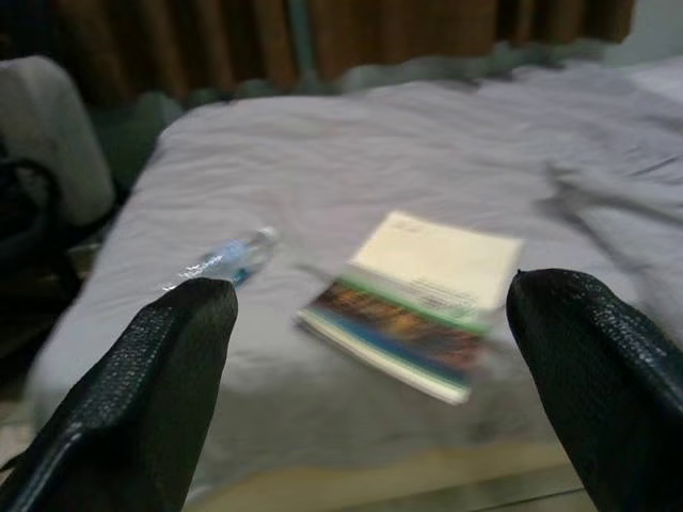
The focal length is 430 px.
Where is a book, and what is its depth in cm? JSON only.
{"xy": [411, 304], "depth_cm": 55.4}
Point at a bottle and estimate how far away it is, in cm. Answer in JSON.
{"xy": [245, 255], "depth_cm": 62.5}
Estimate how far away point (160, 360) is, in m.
0.07
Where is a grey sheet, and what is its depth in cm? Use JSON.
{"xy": [316, 168], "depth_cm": 90.8}
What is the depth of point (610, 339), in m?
0.07
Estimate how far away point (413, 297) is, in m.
0.56
